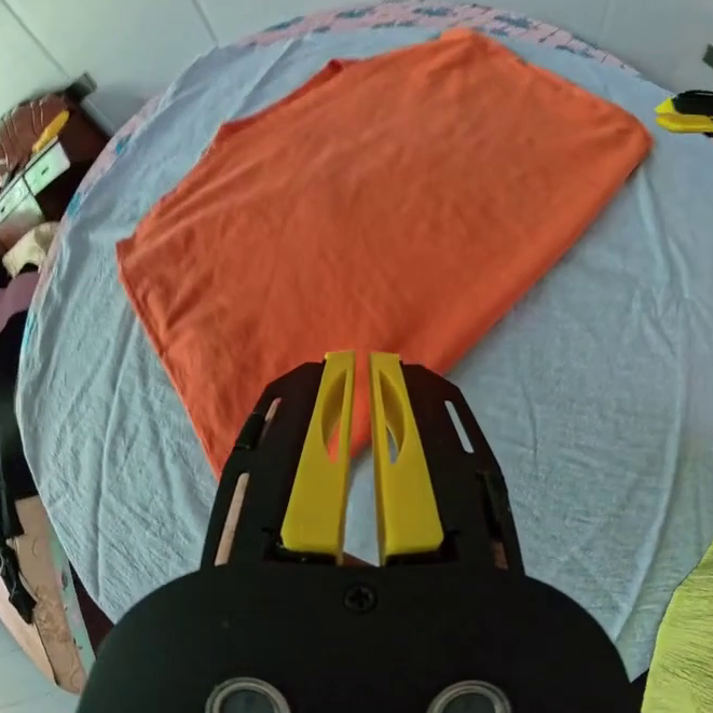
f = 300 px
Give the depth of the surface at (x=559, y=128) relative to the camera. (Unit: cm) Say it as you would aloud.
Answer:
thirty-two centimetres
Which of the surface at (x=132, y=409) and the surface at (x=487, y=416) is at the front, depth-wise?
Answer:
the surface at (x=487, y=416)
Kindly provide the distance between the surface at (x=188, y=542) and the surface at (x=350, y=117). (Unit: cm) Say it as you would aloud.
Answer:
sixty-one centimetres
